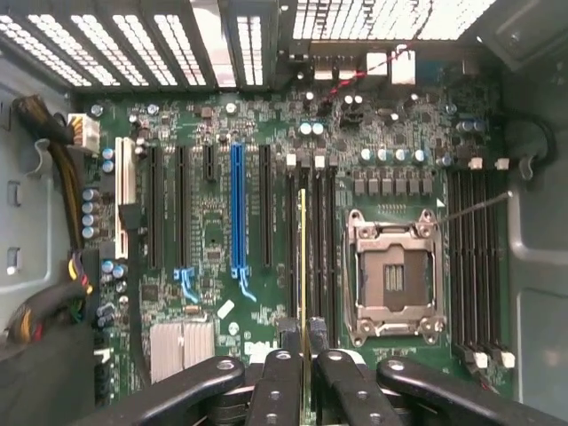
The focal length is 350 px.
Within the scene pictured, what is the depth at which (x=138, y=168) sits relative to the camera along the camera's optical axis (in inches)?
10.30

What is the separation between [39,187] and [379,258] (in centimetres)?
23.8

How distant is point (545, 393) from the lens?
0.24 metres

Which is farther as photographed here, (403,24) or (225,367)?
(403,24)

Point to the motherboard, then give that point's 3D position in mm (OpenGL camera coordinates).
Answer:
(213, 230), at (-52, -10, -263)

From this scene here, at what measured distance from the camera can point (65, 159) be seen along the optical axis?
236mm

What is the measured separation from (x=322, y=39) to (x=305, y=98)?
4.1cm

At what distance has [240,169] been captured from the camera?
0.26m

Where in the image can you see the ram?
[302, 265]

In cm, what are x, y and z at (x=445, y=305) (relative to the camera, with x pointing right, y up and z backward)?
(12.4, -6.8, -26.6)

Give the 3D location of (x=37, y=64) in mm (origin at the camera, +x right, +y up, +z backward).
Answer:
(-151, 94, -212)

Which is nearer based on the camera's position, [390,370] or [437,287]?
[390,370]

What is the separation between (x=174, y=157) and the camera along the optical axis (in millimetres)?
263

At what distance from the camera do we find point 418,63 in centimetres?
25.8

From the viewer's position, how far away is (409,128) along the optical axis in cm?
27.1

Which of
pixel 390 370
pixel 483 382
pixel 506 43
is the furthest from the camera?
pixel 483 382

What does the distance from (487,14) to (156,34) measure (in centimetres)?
19.4

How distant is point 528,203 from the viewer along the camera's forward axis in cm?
25.6

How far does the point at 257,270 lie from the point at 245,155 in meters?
0.09

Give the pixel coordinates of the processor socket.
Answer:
[395, 274]
